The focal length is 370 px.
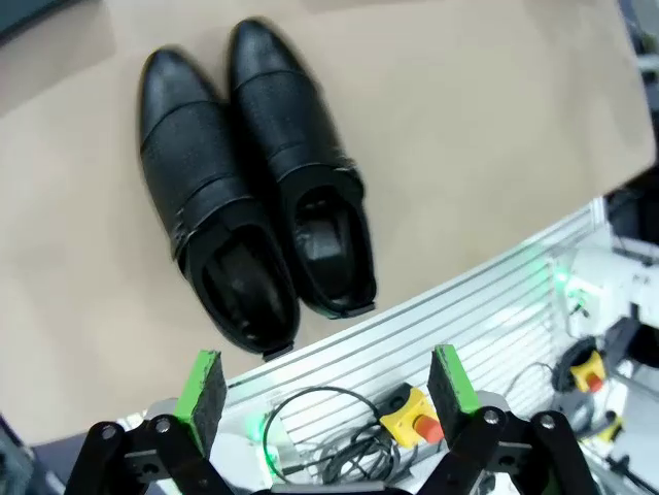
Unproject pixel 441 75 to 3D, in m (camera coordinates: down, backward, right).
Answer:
(-0.198, -0.373, 0.126)

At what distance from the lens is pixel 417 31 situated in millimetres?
356

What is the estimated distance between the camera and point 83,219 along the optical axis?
288 mm

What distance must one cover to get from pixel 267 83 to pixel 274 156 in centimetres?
6.7

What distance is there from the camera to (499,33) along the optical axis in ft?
1.278

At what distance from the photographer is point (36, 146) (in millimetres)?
260

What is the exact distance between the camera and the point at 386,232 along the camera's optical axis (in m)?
0.382

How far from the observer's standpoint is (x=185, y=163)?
25.5 cm

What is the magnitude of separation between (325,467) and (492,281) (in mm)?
429

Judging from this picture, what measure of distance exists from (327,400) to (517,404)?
1.517ft

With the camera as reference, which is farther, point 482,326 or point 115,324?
point 482,326

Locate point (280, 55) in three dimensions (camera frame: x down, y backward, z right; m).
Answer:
(-0.165, -0.281, -0.040)

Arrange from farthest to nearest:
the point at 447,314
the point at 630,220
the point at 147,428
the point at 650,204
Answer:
the point at 630,220
the point at 650,204
the point at 447,314
the point at 147,428

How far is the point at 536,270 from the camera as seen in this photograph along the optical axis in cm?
64.8

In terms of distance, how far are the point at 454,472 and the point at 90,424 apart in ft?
1.316

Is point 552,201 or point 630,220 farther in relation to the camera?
point 630,220

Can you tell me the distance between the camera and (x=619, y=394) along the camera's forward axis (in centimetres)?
78.6
